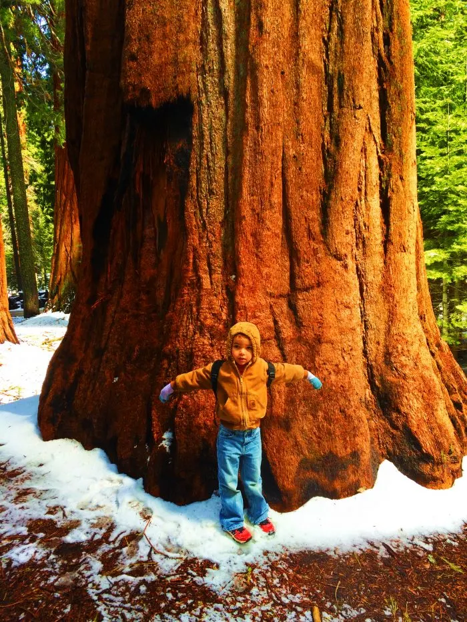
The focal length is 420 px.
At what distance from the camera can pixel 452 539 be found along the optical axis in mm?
2811

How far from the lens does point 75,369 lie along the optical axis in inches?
162

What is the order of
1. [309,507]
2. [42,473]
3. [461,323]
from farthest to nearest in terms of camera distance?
[461,323], [42,473], [309,507]

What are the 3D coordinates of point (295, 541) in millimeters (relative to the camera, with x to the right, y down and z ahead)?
(406, 1504, 2738)

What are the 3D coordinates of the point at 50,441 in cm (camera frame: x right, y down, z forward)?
(-174, 124, 400)

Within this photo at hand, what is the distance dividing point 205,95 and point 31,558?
11.1ft

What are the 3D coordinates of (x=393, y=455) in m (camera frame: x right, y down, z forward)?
(1.26, 1.13, 3.31)

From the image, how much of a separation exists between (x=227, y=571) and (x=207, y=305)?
1755 mm

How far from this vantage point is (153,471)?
3180mm

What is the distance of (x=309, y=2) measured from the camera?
3.19 metres

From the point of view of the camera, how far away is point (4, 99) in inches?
511

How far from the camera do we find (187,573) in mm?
2439

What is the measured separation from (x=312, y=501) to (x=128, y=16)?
12.7 ft

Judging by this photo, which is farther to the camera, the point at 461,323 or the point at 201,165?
the point at 461,323

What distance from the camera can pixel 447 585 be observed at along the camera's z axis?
7.91ft

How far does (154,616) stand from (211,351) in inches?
65.0

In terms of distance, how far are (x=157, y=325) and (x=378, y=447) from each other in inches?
80.1

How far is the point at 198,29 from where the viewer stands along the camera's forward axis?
318 centimetres

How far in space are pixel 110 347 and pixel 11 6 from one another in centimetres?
1206

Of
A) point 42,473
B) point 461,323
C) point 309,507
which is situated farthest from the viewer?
point 461,323

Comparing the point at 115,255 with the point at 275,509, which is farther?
the point at 115,255

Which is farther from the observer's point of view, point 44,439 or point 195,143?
point 44,439

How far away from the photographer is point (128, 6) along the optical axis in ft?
10.5
